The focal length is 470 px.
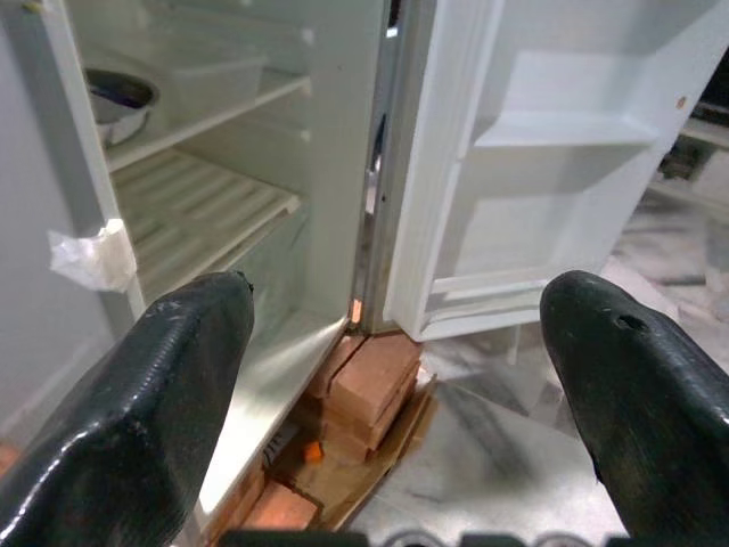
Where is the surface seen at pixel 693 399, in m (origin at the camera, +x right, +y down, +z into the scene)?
(0.044, 0.017, 0.061)

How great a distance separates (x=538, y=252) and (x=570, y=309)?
2.696ft

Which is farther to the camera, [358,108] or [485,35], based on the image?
[358,108]

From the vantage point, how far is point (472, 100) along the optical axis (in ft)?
1.686

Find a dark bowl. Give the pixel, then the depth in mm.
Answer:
(120, 97), 395 mm

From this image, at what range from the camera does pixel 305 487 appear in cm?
85.2

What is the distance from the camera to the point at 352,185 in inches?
26.94

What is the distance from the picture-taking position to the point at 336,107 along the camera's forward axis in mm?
621

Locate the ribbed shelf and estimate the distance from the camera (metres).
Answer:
[193,205], 0.626 metres

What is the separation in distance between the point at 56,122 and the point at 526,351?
3.794ft

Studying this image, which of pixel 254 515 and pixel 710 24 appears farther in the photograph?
pixel 254 515

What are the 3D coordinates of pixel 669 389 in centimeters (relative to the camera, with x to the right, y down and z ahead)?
(4.2, 1.6, 6.4)

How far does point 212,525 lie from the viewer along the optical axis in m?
0.614

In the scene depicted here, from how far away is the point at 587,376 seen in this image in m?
0.084

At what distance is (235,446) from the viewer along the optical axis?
633mm

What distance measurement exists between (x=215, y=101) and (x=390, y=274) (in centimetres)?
40.1

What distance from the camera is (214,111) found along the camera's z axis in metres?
0.464

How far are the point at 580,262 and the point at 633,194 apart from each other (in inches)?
6.53

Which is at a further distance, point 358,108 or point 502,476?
point 502,476
